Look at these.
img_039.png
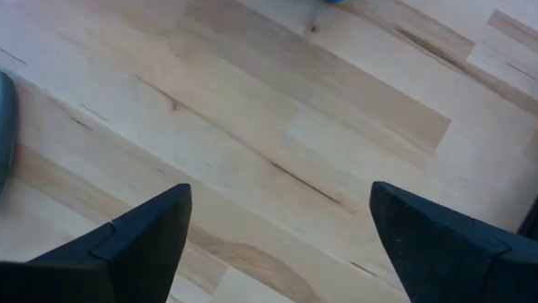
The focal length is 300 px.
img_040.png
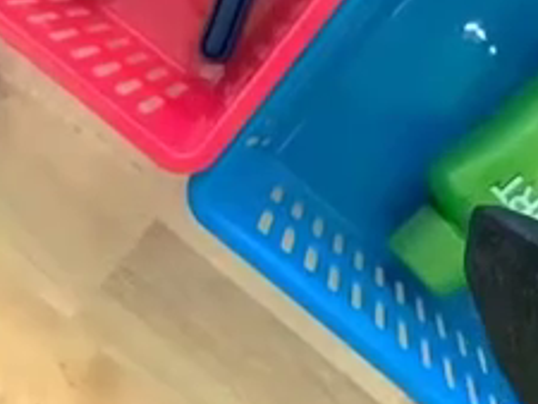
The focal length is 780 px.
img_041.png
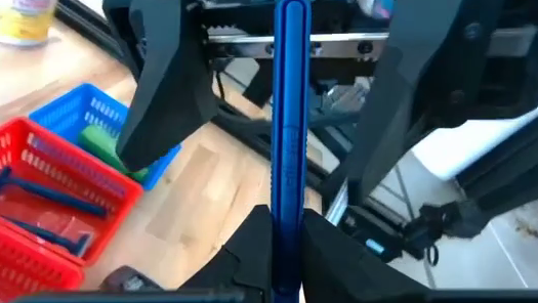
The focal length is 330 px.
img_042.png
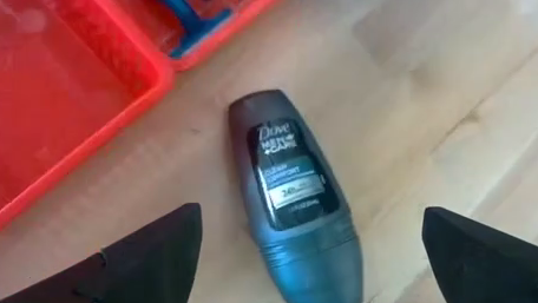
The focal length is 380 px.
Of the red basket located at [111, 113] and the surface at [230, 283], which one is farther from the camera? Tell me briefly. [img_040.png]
That's the surface at [230, 283].
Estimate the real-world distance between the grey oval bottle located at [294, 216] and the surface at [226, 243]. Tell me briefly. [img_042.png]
It's about 47 mm.
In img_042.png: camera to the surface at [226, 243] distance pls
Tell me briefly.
Depth: 196 mm.
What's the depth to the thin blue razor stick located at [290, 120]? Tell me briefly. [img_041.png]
Its depth is about 91 mm.
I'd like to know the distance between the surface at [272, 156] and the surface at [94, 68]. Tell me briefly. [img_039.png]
154 mm or so.
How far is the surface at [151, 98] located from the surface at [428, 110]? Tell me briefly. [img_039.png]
My estimate is 211 mm.
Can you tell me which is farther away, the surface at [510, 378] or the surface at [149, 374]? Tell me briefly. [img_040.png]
The surface at [149, 374], I'd say.
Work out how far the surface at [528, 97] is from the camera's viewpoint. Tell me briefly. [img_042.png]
Around 248 mm.
